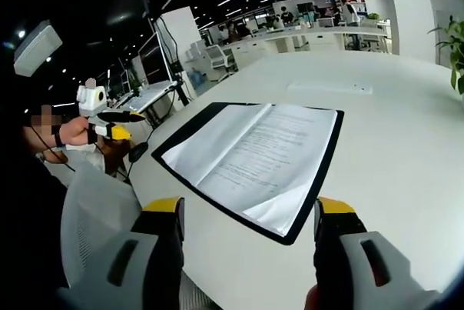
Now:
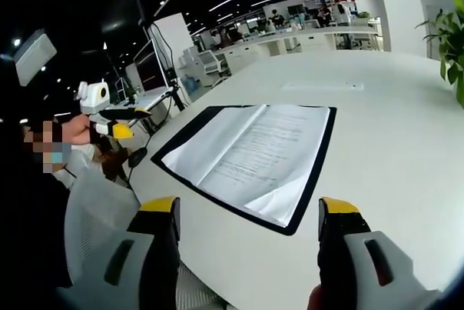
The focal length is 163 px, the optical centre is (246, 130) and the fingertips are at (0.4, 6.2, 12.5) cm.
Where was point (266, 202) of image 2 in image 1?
[266, 210]
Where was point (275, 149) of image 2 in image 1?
[278, 153]
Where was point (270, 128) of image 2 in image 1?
[274, 129]
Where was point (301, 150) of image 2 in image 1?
[305, 155]
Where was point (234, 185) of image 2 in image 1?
[234, 189]
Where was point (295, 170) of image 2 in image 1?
[298, 176]
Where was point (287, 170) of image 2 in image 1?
[289, 176]
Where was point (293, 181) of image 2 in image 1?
[295, 189]
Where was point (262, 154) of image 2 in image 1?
[264, 157]
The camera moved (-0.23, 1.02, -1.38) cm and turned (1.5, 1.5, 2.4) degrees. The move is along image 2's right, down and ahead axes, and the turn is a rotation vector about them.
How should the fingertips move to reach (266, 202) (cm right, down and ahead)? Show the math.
In image 1: (266, 210)
Lens distortion: too large to triangulate
Depth by eye ≈ 21.4 cm
Right of the camera ≈ 2.9 cm
Down from the camera ≈ 10.3 cm
Offset = (right, down, depth) - fingertips = (2.9, 10.3, 21.4) - (0.4, 6.2, 12.5) = (2.5, 4.1, 8.9) cm
If I closed now, would that point be between the fingertips? no
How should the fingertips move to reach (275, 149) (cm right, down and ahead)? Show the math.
In image 1: (278, 153)
Lens distortion: small
Without the rotation = (278, 153) rotated by (-1.5, -1.5, -2.4) degrees = (275, 156)
Shift in y = 156 - 149 = 7 px, too small to triangulate
Depth by eye ≈ 30.9 cm
Right of the camera = (x - centre x) · depth / focal length = (275 - 246) · 30.9 / 163 = 5.5 cm
Down from the camera = (y - centre y) · depth / focal length = (149 - 130) · 30.9 / 163 = 3.6 cm
Offset = (right, down, depth) - fingertips = (5.5, 3.6, 30.9) - (0.4, 6.2, 12.5) = (5.1, -2.6, 18.4) cm
If I closed now, would that point be between the fingertips? no
